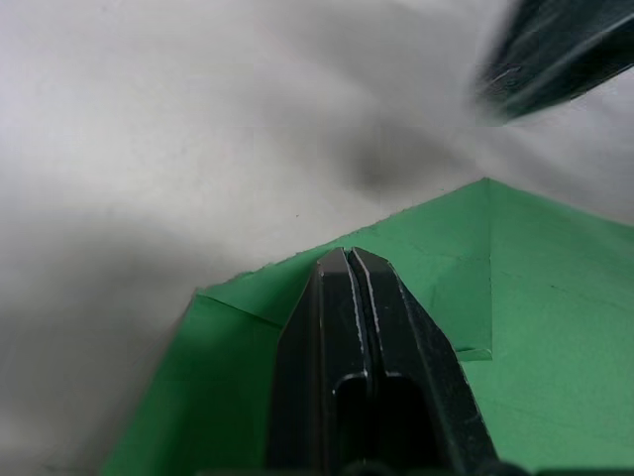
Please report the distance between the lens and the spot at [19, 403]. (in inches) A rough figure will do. It's 3 in away.
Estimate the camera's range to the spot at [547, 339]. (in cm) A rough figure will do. That's 10 cm.
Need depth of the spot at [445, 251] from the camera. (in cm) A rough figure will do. The spot at [445, 251] sits about 11 cm away.
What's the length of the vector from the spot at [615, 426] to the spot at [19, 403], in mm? Somewhere around 132 mm.
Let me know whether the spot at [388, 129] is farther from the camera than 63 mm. yep
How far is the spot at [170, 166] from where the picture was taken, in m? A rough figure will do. About 0.11 m from the camera.
